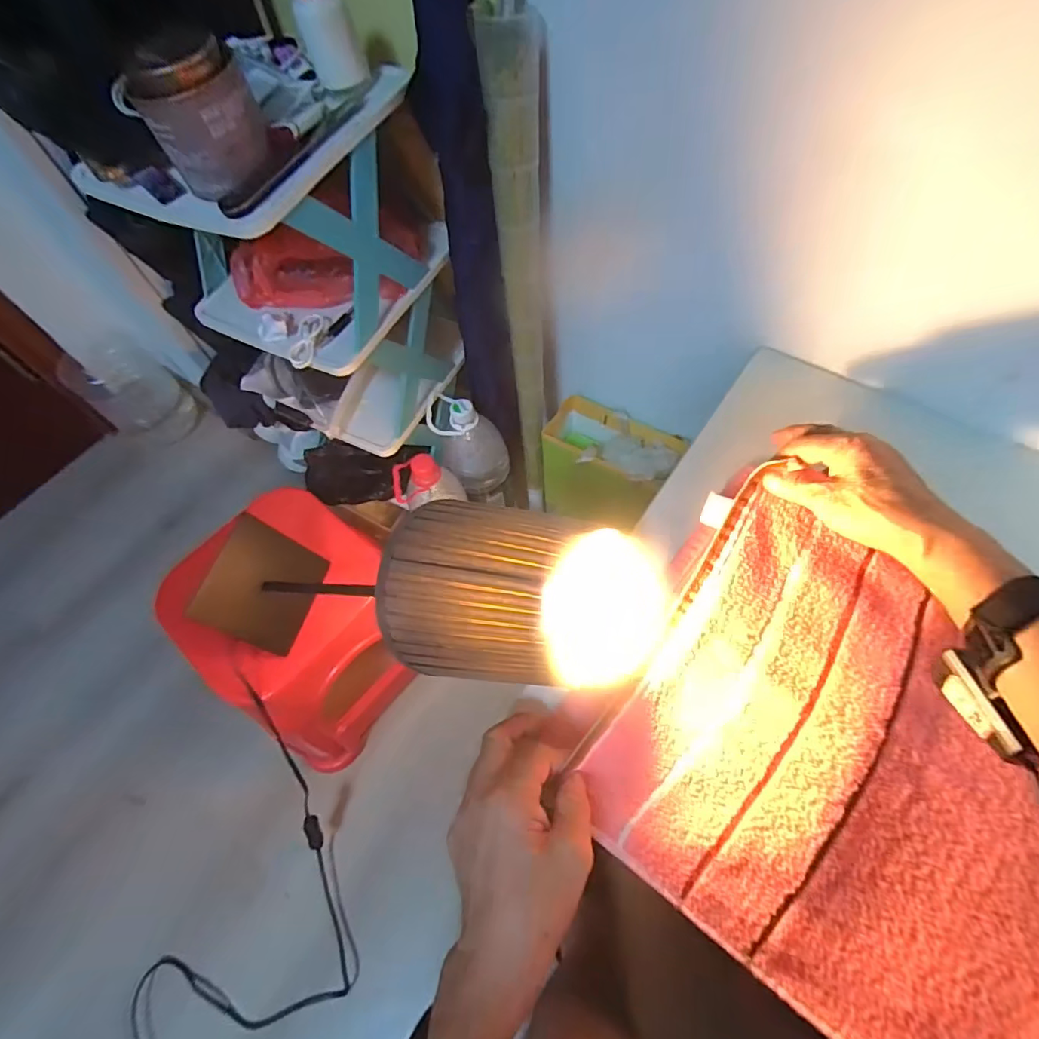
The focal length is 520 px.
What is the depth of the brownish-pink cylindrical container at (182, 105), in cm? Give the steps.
Edge pixels: (142, 42), (257, 174)
Actual size ~ 14.1 cm
Apparent size = sqrt((257 - 142)**2 + (174 - 42)**2) = 175 px
Distance from the camera = focal length * actual size / apparent size = 520 * 14.1 / 175 = 41.9 cm
